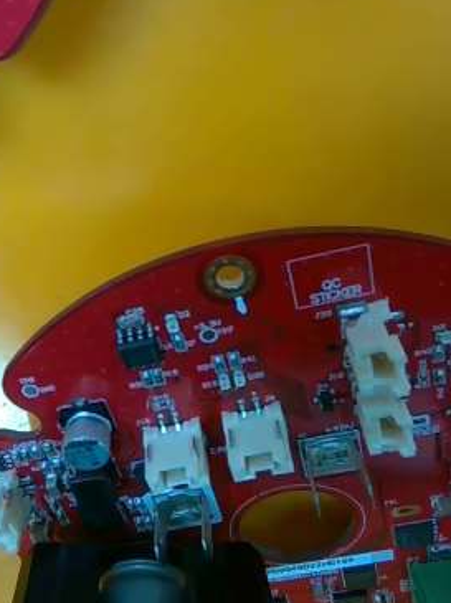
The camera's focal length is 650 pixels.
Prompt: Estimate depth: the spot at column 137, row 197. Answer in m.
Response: about 0.090m

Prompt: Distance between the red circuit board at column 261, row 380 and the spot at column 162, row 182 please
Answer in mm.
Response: about 30mm

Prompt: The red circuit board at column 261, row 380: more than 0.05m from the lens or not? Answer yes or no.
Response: yes

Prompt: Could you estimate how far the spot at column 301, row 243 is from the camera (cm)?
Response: about 7.5cm

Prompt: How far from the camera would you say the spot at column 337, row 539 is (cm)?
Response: about 11.2cm

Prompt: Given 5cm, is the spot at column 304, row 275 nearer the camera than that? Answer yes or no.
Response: no

